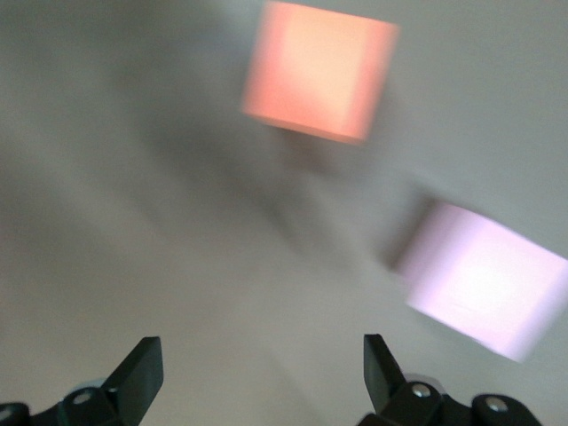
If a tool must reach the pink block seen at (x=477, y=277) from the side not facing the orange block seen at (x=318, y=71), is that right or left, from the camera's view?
Right
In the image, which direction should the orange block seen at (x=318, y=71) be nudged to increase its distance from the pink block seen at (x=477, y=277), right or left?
Left
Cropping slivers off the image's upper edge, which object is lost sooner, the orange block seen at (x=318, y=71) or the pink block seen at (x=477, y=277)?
The orange block
